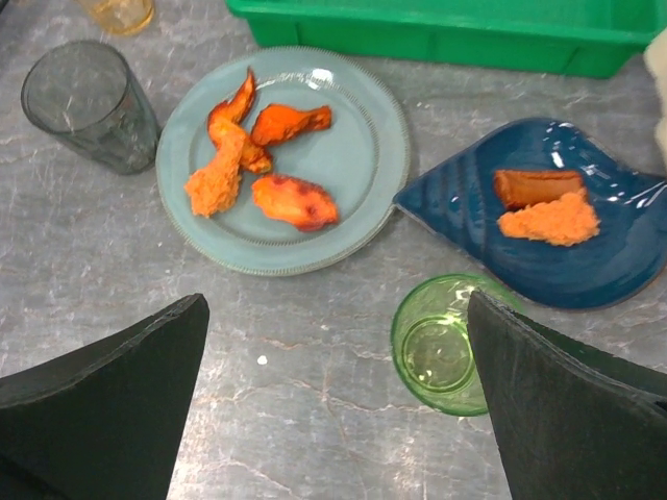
- Can you tell whether the teal plate is broader than 10 centimetres? Return a boolean.
- true
- From this vantage point, how far off is the teal plate?
- That's 39.5 centimetres.
